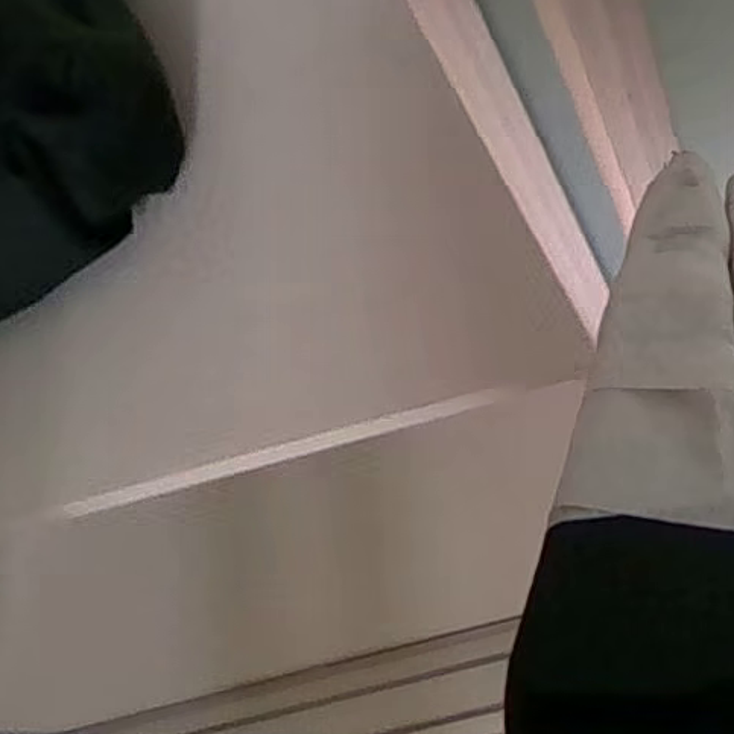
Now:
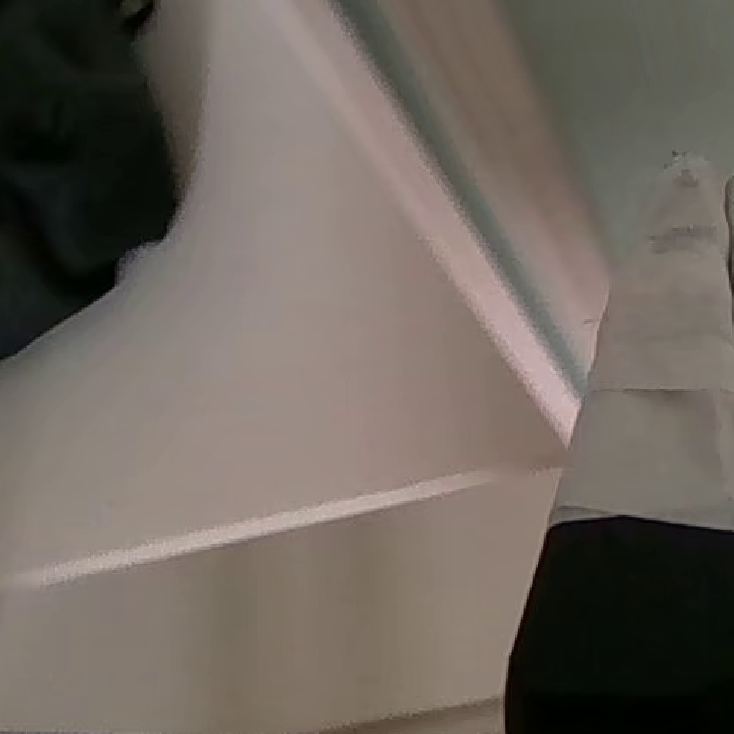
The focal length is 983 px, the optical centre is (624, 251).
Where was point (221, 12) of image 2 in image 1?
out of view
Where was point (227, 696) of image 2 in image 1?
[239, 633]
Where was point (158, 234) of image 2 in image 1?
[167, 184]
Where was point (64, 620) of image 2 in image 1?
[72, 571]
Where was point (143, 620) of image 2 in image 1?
[151, 566]
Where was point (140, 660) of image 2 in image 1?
[151, 604]
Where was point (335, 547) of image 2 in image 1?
[335, 487]
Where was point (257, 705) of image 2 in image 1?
[270, 639]
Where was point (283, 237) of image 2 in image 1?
[290, 181]
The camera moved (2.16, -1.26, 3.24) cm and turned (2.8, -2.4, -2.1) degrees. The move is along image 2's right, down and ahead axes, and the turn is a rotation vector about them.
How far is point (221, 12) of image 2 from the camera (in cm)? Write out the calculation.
In image 1: out of view, so can't triangulate
Estimated depth ≈ 67.7 cm
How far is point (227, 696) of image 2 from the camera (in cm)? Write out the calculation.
In image 1: (239, 633)
Lens distortion: small
With the camera's turn undone = (239, 633) rotated by (-2.8, 2.4, 2.1) degrees = (264, 669)
Parallax in x = 264 − 227 = 37 px
Pixels from centre = 264 − 624 = -360 px
Depth = (focal length × move right − pixels from centre × move ahead) / parallax = (983 × 2.16 − (-360) × 3.24) / 37 = (2123.28 − (-1166.4)) / 37 = 3289.68 / 37 = 88.9 cm
